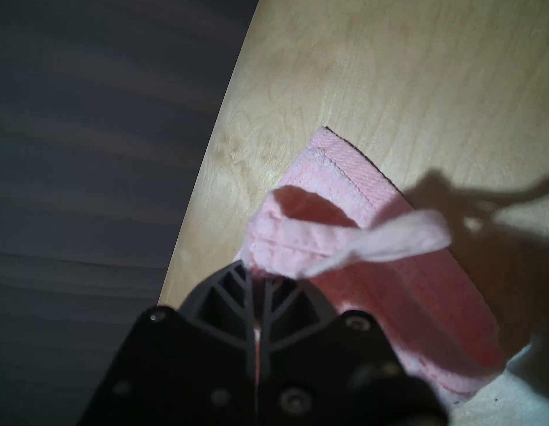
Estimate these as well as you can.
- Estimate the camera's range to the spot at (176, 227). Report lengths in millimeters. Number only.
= 1128
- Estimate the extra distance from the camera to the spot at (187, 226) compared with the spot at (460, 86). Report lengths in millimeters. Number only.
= 336
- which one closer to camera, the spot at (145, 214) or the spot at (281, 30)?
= spot at (281, 30)
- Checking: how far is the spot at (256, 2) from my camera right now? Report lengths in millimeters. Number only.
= 784
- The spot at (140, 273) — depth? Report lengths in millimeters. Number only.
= 1169
